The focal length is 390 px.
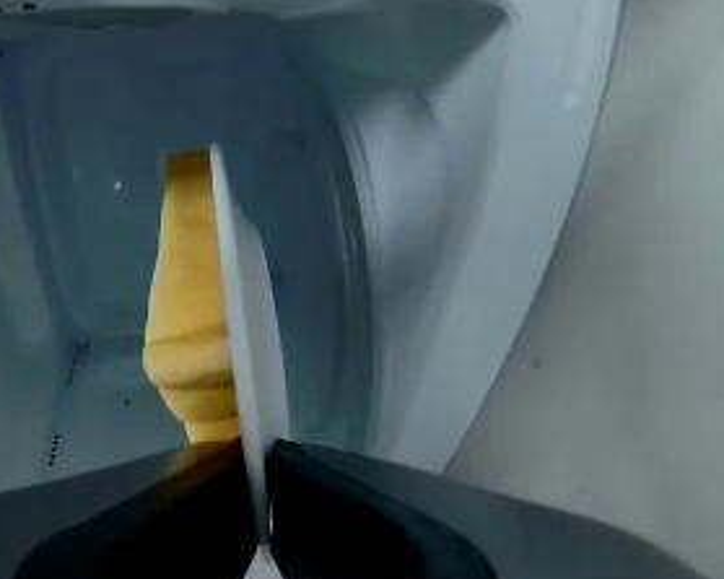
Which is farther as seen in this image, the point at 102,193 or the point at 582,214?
the point at 102,193

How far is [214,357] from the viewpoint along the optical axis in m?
0.096

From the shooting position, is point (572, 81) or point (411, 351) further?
point (411, 351)

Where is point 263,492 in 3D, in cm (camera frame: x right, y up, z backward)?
(-2.5, -5.6, -10.1)

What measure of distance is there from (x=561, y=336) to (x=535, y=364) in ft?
0.051

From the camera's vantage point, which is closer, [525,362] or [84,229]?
[525,362]

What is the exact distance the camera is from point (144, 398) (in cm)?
31.1

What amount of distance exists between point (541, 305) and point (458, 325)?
0.136 ft

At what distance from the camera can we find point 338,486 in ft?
0.277

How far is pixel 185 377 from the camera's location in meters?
0.095

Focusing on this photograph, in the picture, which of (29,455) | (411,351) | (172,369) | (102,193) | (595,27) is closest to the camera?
(595,27)

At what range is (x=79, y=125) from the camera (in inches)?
8.81

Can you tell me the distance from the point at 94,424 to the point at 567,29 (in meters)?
0.372

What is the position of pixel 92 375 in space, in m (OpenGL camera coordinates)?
(-0.244, -0.086, -0.306)

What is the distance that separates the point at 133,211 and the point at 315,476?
278mm

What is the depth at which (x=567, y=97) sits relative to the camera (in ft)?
0.243

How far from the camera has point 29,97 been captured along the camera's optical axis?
7.65 inches

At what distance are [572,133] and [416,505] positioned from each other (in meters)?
0.084

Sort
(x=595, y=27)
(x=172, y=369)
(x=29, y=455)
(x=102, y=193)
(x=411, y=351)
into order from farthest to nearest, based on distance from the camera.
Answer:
(x=102, y=193) > (x=29, y=455) > (x=411, y=351) > (x=172, y=369) > (x=595, y=27)

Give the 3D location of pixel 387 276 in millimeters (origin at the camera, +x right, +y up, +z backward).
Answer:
(8, 4, -123)

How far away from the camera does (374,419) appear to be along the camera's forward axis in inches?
5.60

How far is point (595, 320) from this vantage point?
0.110m

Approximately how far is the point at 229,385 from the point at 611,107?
12.6cm
